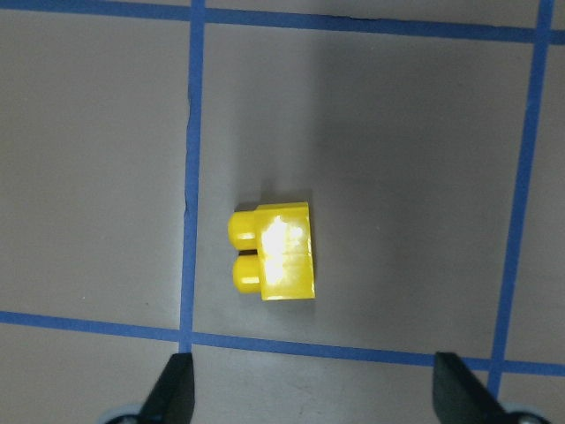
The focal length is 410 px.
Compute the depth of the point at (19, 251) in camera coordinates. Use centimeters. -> Its depth is about 31.4 centimeters.
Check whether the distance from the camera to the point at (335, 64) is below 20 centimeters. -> Nope.
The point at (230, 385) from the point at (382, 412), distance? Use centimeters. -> I'd say 12.1 centimeters.
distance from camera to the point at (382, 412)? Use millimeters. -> I'd estimate 320 millimeters.
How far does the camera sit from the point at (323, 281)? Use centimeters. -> The camera is 30.8 centimeters from the point at (323, 281).
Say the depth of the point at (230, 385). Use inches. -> About 12.7 inches.
